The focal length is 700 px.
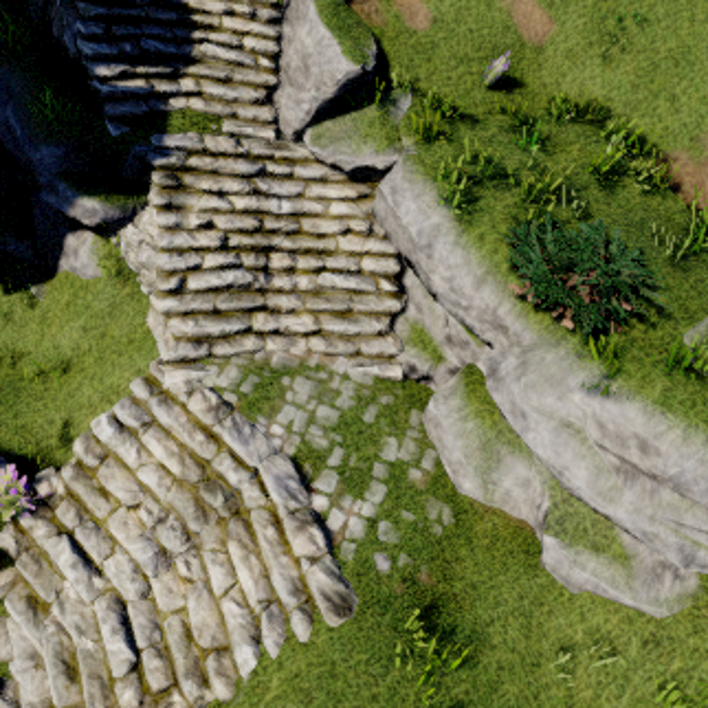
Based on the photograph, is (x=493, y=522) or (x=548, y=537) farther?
(x=493, y=522)

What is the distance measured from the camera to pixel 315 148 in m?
11.5

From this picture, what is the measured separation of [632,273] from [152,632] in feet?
23.9

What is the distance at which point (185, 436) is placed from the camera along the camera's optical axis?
32.6 ft

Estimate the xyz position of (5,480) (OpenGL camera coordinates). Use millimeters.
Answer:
(-4479, -1504, -10033)

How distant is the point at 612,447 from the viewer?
28.0 ft

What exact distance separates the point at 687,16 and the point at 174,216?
35.4ft

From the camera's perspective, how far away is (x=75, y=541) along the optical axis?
979 cm

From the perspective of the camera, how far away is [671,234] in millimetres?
11138

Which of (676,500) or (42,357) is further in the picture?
(42,357)

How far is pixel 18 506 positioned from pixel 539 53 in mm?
11339

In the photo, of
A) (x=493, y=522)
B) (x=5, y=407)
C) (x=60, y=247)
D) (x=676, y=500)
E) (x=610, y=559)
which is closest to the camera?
(x=676, y=500)

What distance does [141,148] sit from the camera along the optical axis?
10871 mm

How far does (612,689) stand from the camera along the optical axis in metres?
8.69

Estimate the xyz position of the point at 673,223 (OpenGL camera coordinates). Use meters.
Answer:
(5.47, 2.24, -11.44)

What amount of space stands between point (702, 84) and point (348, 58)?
23.7ft

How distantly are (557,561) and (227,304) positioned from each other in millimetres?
5706

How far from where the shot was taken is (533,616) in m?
9.07

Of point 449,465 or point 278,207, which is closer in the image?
point 449,465

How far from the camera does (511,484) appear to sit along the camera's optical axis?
9919mm

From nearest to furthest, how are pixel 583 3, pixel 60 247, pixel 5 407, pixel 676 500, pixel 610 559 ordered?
pixel 676 500
pixel 610 559
pixel 5 407
pixel 60 247
pixel 583 3

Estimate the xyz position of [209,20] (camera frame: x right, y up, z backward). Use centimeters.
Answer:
(-255, 588, -1172)

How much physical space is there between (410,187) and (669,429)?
5.12 m
